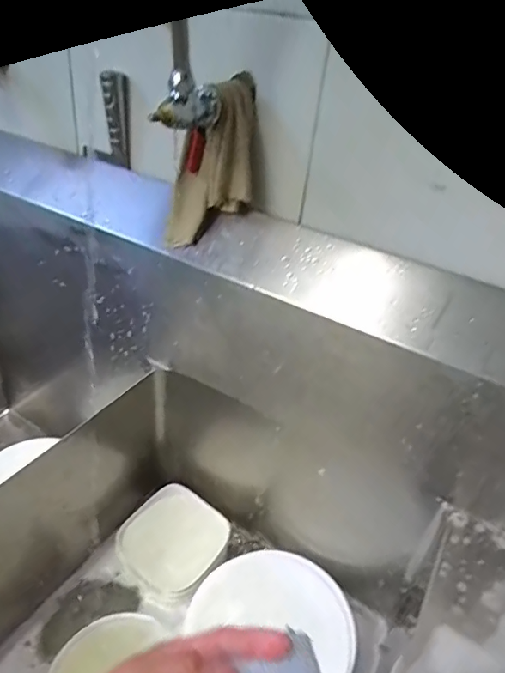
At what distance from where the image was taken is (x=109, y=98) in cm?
64.9

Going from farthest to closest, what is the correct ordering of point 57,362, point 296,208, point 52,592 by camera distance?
point 57,362 → point 52,592 → point 296,208

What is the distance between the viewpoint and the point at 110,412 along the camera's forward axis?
681 millimetres

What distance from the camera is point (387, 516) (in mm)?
712

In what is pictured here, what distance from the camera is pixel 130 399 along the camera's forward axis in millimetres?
698

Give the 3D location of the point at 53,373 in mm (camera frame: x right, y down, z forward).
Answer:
(-463, 87, 1126)

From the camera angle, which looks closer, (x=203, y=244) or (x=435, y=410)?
(x=435, y=410)

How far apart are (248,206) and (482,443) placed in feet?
1.294

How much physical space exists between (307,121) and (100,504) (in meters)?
0.646

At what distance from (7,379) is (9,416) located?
8.8cm

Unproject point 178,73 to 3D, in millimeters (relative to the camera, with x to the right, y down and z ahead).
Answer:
(-75, -265, 487)

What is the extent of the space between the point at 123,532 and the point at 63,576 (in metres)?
0.103

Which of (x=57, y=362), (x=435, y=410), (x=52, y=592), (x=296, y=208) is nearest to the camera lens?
(x=435, y=410)

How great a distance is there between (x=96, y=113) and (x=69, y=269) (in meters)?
0.266

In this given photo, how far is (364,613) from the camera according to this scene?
735 millimetres

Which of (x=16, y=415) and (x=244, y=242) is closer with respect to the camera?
(x=244, y=242)

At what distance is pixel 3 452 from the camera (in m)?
0.939

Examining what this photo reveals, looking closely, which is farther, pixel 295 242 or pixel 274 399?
pixel 274 399

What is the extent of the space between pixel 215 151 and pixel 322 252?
0.569ft

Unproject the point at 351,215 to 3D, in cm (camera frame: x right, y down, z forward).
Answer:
(12.3, -15.1, 60.1)

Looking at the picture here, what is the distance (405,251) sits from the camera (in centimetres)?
60.7

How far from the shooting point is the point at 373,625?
72.0 cm

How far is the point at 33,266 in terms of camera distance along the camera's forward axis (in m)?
0.870
